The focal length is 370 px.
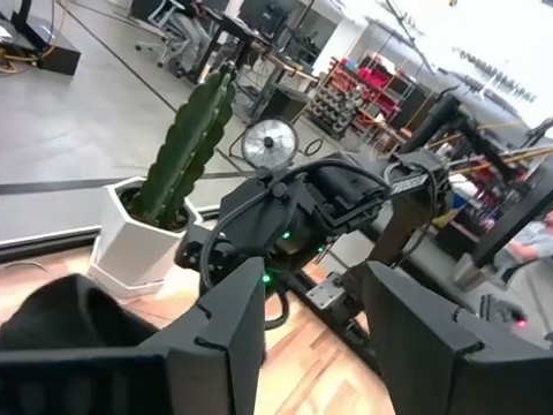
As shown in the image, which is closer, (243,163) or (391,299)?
(391,299)

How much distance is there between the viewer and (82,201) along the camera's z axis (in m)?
1.970

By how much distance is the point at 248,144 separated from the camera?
352.4 centimetres

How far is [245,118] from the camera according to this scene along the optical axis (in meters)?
4.692

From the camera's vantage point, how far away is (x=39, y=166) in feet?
6.555

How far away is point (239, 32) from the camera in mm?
4255

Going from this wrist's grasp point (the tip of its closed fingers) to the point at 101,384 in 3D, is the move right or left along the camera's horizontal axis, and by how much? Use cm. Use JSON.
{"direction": "left", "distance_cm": 3.0}

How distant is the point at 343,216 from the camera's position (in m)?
0.352

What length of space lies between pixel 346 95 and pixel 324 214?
4822mm

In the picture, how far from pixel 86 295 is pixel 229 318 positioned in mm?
372

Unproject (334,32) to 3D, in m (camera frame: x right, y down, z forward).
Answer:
(0.746, -2.238, 4.766)

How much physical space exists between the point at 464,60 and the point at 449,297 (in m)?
3.782

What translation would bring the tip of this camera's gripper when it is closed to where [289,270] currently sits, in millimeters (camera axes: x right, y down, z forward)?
(0, 43, 263)

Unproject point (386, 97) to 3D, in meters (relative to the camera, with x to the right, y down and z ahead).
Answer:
(1.378, -1.378, 4.642)

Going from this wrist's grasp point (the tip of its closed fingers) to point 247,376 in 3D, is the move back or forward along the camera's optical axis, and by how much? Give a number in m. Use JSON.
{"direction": "back", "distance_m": 0.031}

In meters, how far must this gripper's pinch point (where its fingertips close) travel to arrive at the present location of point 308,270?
0.830

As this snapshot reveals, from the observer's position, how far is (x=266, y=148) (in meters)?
3.466

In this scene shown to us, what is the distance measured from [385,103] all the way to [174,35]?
9.013ft

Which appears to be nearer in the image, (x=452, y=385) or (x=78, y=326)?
(x=452, y=385)

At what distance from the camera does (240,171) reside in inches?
132.17

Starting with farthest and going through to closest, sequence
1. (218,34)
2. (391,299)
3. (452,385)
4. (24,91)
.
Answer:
(218,34), (24,91), (391,299), (452,385)

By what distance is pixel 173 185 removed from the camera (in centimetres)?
52.1

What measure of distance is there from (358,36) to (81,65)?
318.7 cm

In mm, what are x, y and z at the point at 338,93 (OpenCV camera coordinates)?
(811, -1492, 4896)

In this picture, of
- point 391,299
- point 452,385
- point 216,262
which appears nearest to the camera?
point 452,385

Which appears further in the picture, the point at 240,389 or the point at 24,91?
the point at 24,91

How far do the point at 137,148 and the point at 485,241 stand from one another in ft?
7.966
